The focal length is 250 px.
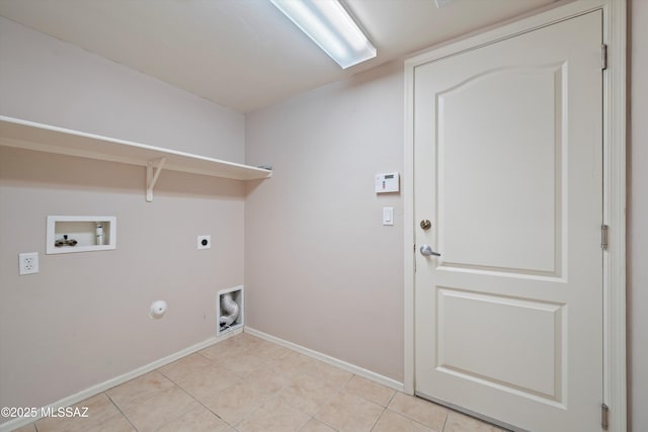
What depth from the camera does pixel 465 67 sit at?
1523 millimetres

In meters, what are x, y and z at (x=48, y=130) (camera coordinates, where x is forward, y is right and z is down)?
(1.29, -1.40, -0.44)

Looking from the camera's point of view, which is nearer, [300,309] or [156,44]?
[156,44]

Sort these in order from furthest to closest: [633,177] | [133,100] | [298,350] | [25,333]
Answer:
[298,350], [133,100], [25,333], [633,177]

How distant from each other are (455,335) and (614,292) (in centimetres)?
77

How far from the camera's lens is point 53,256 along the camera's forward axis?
1564 millimetres

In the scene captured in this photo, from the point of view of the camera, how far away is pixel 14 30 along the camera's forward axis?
144 centimetres

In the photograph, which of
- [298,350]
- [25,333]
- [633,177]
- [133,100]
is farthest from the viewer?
[298,350]

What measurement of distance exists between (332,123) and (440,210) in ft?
3.59

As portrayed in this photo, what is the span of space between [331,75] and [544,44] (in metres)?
1.28

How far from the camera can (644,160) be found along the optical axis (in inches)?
43.4

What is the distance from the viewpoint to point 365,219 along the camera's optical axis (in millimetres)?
1908

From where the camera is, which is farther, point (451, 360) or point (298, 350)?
point (298, 350)

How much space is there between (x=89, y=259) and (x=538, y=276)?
108 inches

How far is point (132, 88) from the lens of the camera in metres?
1.91

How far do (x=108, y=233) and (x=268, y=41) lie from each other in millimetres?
1704

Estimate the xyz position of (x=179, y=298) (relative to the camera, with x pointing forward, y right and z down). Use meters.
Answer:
(2.17, -1.23, 0.71)

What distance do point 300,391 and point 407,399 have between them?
72 cm

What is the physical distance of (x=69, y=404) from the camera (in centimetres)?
159

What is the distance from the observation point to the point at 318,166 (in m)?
2.17

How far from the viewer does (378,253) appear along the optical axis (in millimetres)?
1848

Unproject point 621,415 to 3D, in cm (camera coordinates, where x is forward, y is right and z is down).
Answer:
(117, 136, 91)

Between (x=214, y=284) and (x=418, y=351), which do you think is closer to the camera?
(x=418, y=351)
